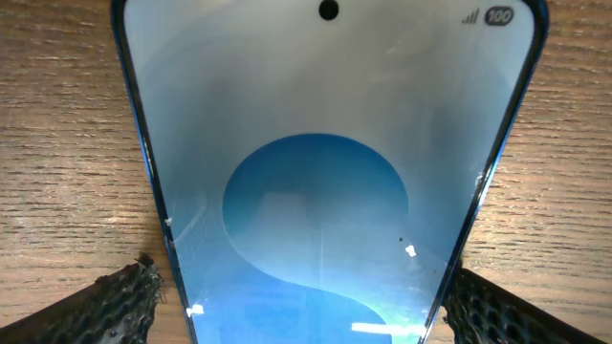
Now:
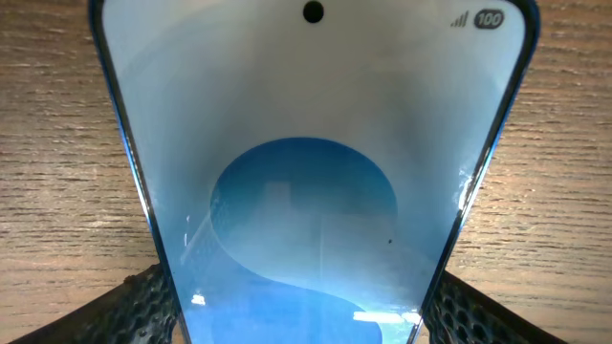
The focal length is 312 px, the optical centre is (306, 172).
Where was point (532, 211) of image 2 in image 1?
[548, 211]
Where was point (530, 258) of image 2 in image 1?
[545, 260]
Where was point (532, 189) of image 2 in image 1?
[548, 188]
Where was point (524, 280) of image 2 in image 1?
[539, 282]
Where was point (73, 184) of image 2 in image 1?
[92, 179]
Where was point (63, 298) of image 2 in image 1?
hidden
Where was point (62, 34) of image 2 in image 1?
[93, 28]
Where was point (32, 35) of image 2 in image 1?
[63, 29]
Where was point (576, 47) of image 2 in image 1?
[594, 45]
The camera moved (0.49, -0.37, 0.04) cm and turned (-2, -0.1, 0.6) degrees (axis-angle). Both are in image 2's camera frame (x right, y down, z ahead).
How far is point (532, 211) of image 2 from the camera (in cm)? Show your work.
In image 1: (548, 211)
Lens distortion: small
With the camera's turn undone = (548, 211) rotated by (2, 0.1, -0.6) degrees = (548, 197)
Disparity in x = 548 - 532 = 16 px
Pixels from centre = 548 - 306 = 242 px
Depth = (focal length · move right - pixels from centre · move ahead) / disparity = (312 · 0.49 - 242 · 0.04) / 16 = (152.88 - 9.68) / 16 = 143.2 / 16 = 8.9 cm
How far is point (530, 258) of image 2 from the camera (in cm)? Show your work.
In image 1: (545, 260)
Lens distortion: small
With the camera's turn undone = (545, 260) rotated by (2, 0.1, -0.6) degrees = (545, 246)
Disparity in x = 545 - 530 = 15 px
Pixels from centre = 545 - 306 = 239 px
Depth = (focal length · move right - pixels from centre · move ahead) / disparity = (312 · 0.49 - 239 · 0.04) / 15 = (152.88 - 9.56) / 15 = 143.32 / 15 = 9.6 cm
